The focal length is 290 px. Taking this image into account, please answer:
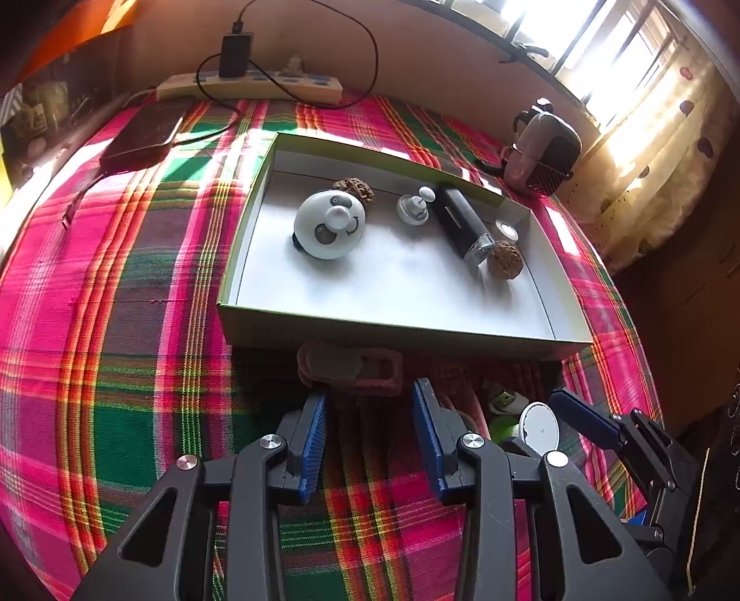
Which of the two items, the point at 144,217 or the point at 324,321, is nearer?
the point at 324,321

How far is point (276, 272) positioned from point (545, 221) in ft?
1.210

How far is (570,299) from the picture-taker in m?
0.192

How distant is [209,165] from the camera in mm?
177

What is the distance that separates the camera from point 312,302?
148 millimetres

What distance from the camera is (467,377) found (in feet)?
0.516

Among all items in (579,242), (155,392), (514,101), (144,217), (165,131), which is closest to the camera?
(155,392)

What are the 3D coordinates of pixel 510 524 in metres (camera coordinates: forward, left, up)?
(0.045, -0.031, -0.047)

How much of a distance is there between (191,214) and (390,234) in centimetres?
13.8

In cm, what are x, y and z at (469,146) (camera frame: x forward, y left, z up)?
(38.1, -16.0, 26.9)

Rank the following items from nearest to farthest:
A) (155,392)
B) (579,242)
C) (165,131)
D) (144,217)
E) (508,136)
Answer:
(155,392) < (144,217) < (165,131) < (579,242) < (508,136)

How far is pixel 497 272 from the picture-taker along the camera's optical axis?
20.5 cm

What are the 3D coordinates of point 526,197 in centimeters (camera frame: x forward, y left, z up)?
(35.3, -23.3, 17.4)

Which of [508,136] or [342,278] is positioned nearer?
[342,278]

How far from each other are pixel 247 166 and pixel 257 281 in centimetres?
11.6

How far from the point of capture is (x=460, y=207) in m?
0.198

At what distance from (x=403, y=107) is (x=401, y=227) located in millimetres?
348

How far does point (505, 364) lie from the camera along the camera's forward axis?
0.171m

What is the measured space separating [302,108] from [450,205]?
0.762ft

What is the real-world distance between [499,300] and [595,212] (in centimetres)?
68.2

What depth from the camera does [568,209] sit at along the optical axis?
0.628 m

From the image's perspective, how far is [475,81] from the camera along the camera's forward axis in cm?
37.4

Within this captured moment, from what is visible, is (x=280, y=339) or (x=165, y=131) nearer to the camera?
(x=280, y=339)
